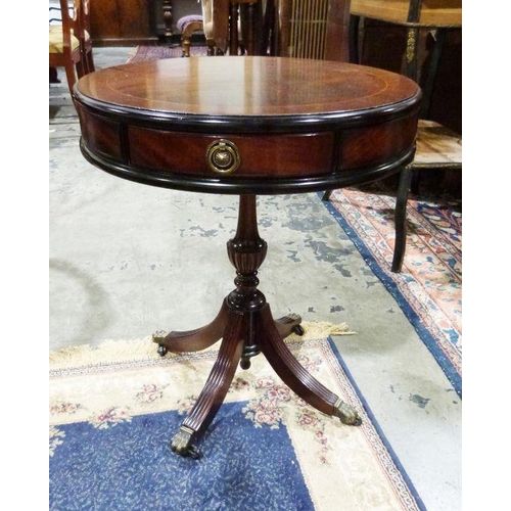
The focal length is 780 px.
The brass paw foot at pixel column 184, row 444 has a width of 0.04 m.
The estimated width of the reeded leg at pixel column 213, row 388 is 0.04 m.
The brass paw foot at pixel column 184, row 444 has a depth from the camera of 1.43 m.
